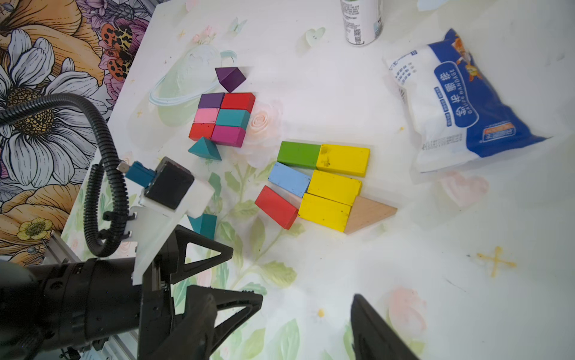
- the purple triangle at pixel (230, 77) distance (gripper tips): 37 centimetres
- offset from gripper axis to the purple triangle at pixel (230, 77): Left: 10 centimetres; up: 9 centimetres
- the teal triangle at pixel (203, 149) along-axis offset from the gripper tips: 27 centimetres
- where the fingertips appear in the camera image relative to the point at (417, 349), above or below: Above
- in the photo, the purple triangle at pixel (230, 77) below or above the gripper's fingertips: Above
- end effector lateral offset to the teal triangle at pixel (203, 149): Left: 14 centimetres
